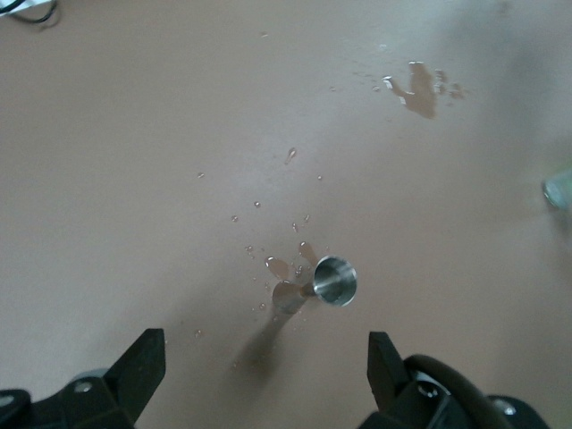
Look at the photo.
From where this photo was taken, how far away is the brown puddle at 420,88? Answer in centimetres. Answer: 68.6 cm
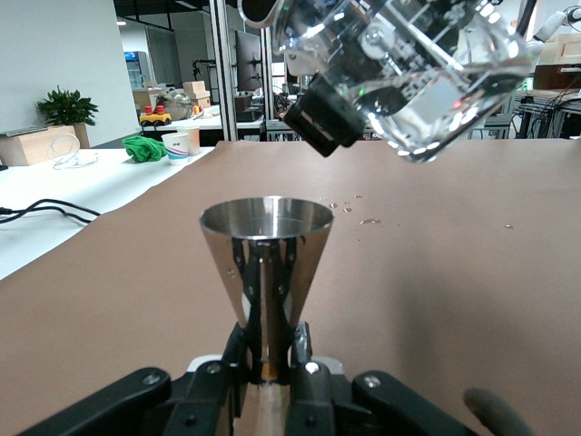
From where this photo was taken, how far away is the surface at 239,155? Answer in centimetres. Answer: 106.3 cm
